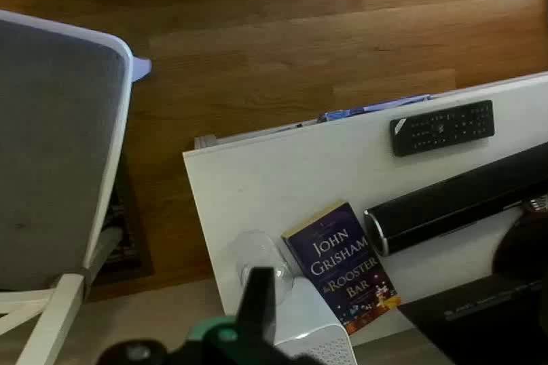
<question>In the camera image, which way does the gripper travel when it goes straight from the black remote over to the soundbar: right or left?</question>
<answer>Right</answer>
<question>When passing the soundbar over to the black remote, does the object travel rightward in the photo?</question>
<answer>No</answer>
